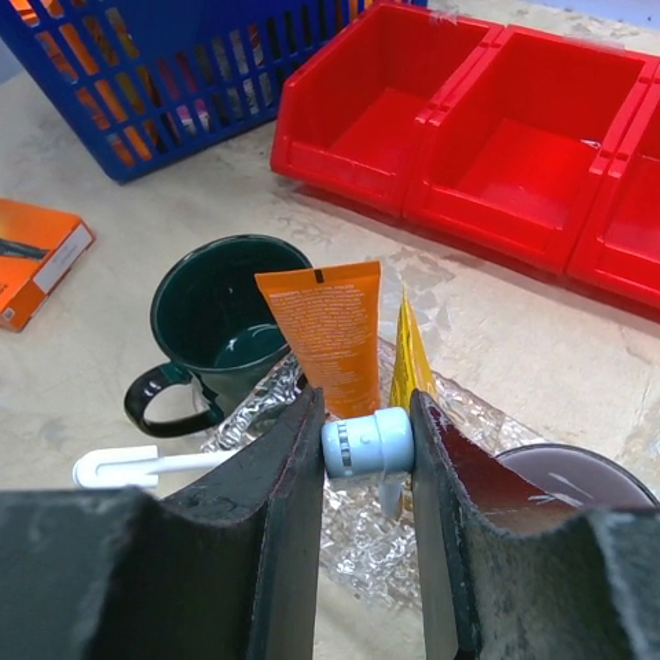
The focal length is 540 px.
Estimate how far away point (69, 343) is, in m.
0.384
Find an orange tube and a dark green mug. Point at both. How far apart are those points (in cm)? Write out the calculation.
Orange tube: pixel (325, 308), depth ≈ 21.0 cm
Dark green mug: pixel (215, 329), depth ≈ 33.6 cm
Gap in the image plane ≈ 8.0 cm
Depth gap = 33.6 - 21.0 = 12.6 cm
Straight-line distance = √(gap in the image plane² + depth gap²) = √(8.0² + 12.6²) = 14.9 cm
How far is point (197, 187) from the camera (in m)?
0.465
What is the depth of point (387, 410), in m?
0.129
